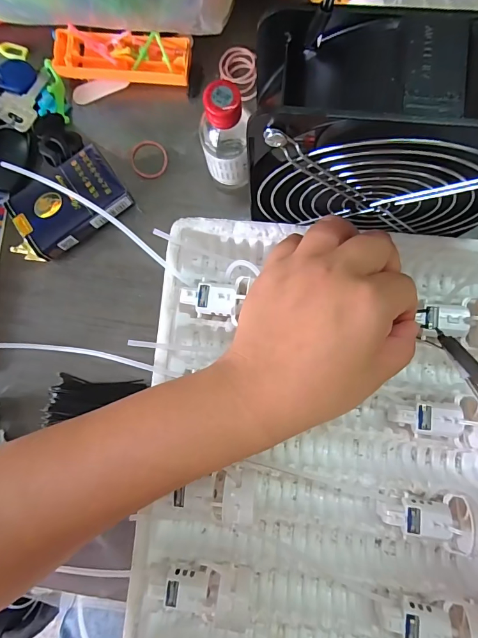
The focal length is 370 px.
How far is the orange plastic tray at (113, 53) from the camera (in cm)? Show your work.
Edges: (52, 51), (190, 64)
Actual size ~ 11.5 cm
Size in the image = sqrt((190 - 52)**2 + (64 - 51)**2) = 139 px
Depth = focal length * actual size / size in the image = 370 * 11.5 / 139 = 30.6 cm
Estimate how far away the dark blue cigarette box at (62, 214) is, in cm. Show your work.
Edges: (18, 232), (111, 167)
Actual size ~ 9.1 cm
Size in the image = sqrt((111 - 18)**2 + (232 - 167)**2) = 113 px
Depth = focal length * actual size / size in the image = 370 * 9.1 / 113 = 29.8 cm
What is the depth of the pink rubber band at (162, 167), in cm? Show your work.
Edges: (149, 140), (149, 180)
Actual size ~ 3.3 cm
Size in the image = 180 - 140 = 40 px
Depth = focal length * actual size / size in the image = 370 * 3.3 / 40 = 30.5 cm
